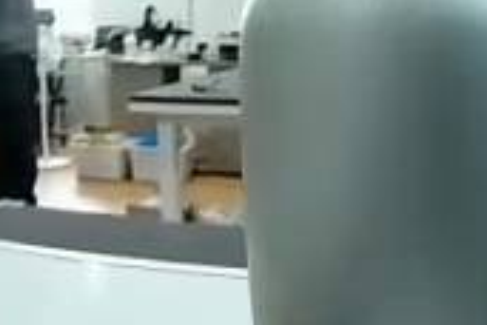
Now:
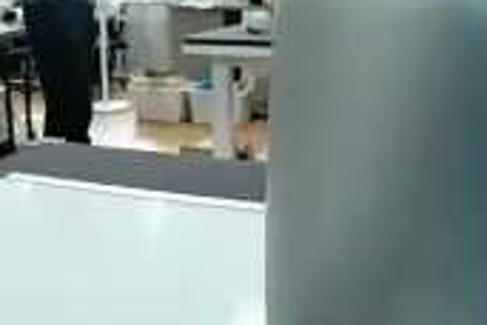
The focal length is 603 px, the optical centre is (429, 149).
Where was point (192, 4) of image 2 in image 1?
[131, 59]
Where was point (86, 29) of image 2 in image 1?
[29, 86]
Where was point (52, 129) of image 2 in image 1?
out of view
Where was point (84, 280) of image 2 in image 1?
out of view
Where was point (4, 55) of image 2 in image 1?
out of view
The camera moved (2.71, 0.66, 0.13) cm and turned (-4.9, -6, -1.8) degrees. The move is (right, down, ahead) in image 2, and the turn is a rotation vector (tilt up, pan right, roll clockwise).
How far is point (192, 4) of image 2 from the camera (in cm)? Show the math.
Same point in image 1: (131, 59)
Lens distortion: too large to triangulate
Depth by eye: about 375.3 cm
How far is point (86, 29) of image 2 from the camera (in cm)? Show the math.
Same point in image 1: (29, 86)
Lens distortion: too large to triangulate
Depth by eye: about 193.2 cm
